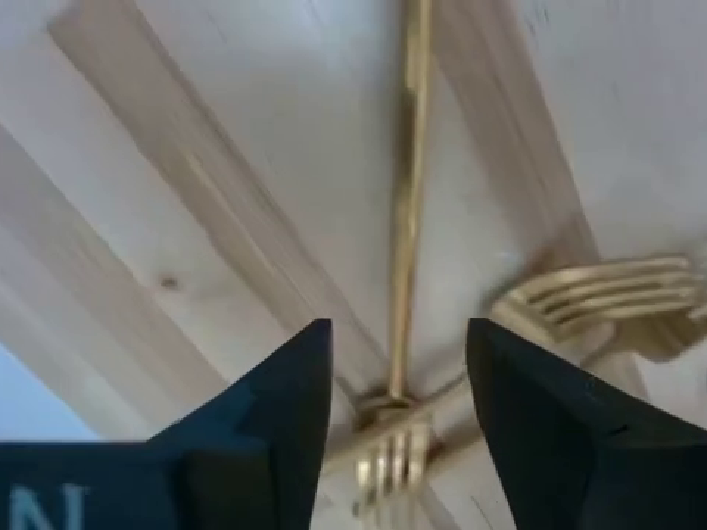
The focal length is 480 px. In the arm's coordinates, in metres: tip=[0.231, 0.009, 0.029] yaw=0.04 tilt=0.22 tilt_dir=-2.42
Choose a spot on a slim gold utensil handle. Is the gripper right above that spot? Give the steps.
Slim gold utensil handle: pixel (413, 134)
Where the gripper would land: (423, 267)
Gap right in the image ≈ -0.005 m
Gap up in the image ≈ 0.039 m
Image right, in the arm's axes = (cos(yaw), sin(yaw)) = (cos(0.04), sin(0.04)) = (0.999, 0.040)
Image up, in the arm's axes = (-sin(yaw), cos(yaw)) = (-0.040, 0.999)
Move = gap right * image right + gap up * image up = -0.005 * (0.999, 0.040) + 0.039 * (-0.040, 0.999) = (-0.007, 0.039) m
New position = tip + move = (0.231, 0.009) + (-0.007, 0.039) = (0.224, 0.048) m
Distance to move = sqrt((-0.007)^2 + 0.039^2) = 0.040 m
Lined up (within 0.02 m)? 0.040 >= 0.02, so no
